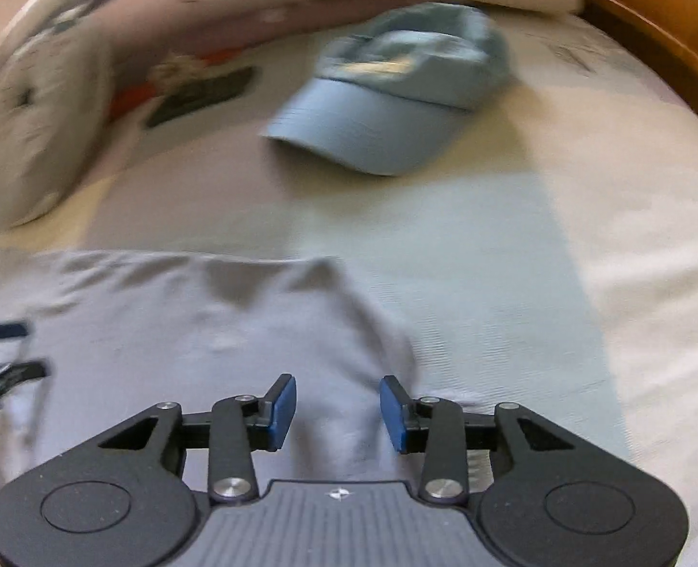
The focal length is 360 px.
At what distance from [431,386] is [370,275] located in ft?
0.254

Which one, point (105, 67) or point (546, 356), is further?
point (105, 67)

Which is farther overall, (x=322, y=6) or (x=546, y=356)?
(x=322, y=6)

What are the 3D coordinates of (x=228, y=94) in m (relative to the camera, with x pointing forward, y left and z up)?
(0.391, 0.150, 0.241)

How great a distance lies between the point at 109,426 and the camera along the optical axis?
0.191 meters

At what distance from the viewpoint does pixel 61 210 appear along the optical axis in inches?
14.31

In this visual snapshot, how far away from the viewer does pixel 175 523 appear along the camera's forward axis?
4.2 cm

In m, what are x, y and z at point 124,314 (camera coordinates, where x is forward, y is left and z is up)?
(0.238, 0.173, -0.022)

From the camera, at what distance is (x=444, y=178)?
25.3cm

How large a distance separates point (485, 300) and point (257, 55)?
487mm

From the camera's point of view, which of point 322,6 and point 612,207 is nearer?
point 612,207

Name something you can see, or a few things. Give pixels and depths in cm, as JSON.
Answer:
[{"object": "garment", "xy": [184, 317], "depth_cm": 22.6}]

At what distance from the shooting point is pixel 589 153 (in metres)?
0.244

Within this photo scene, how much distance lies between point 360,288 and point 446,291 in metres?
0.050

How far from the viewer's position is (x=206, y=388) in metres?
0.195

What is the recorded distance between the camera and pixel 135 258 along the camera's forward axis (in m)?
0.267

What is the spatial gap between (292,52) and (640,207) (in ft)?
1.579

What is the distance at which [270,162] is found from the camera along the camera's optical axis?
30.0cm
